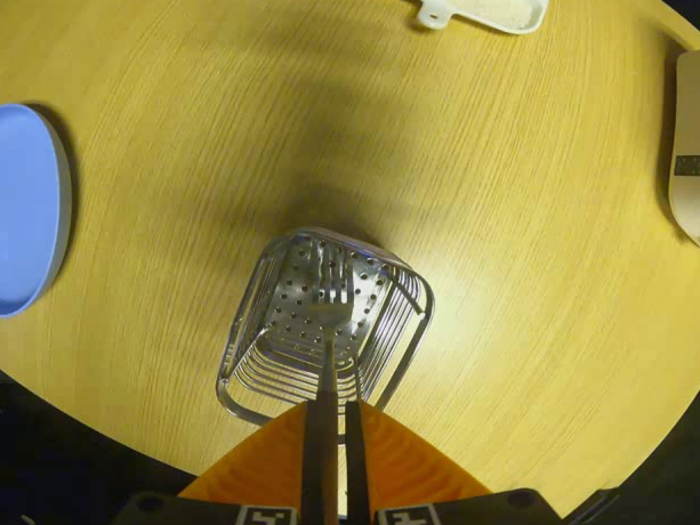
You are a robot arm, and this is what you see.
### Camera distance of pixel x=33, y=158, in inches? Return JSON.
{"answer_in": 8.9}

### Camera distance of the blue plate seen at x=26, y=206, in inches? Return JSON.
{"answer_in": 9.2}

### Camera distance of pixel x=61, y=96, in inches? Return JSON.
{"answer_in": 9.0}

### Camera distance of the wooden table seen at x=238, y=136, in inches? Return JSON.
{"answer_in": 9.2}

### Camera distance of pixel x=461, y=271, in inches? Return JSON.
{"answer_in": 9.5}

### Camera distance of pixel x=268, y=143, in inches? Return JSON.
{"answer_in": 9.2}

